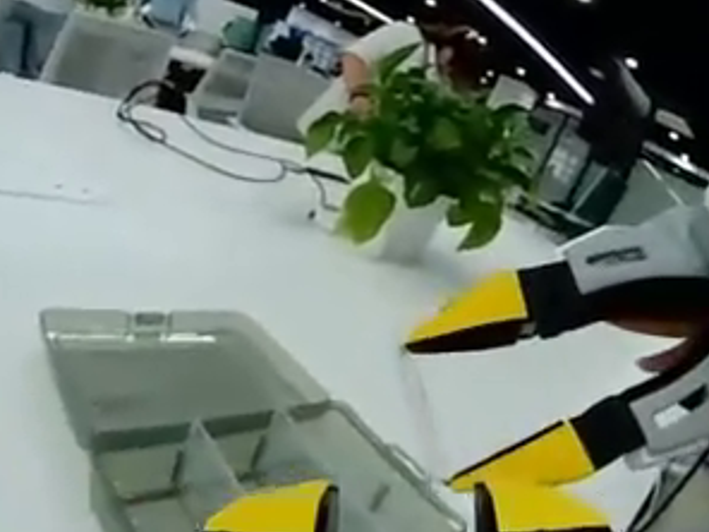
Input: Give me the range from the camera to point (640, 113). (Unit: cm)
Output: 187.6 cm
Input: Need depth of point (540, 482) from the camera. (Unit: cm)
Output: 14.8 cm
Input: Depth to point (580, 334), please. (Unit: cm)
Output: 86.5 cm
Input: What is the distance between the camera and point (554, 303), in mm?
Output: 177 mm
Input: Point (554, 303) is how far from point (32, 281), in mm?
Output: 370 mm
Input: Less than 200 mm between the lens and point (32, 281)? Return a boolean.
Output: False
